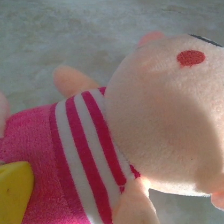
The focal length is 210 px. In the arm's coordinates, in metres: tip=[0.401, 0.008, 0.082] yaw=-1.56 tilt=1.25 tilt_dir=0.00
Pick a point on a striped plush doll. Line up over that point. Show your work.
Striped plush doll: pixel (181, 122)
Going straight down, the gripper lands at: (135, 187)
Error right in the picture ≈ 0.021 m
Error up in the picture ≈ 0.021 m
Picture right, in the arm's axes = (cos(yaw), sin(yaw)) = (cos(-1.56), sin(-1.56)) = (0.011, -1.000)
Picture up, in the arm's axes = (-sin(yaw), cos(yaw)) = (1.000, 0.011)
Move = error right × picture right + error up × picture up = 0.021 × (0.011, -1.000) + 0.021 × (1.000, 0.011) = (0.021, -0.021) m
Goal = tip + move = (0.401, 0.008) + (0.021, -0.021) = (0.422, -0.013) m
Distance to move = √(0.021² + (-0.021)²) = 0.030 m
Lined up before the move (within 0.02 m)? 0.030 ≥ 0.02, so no
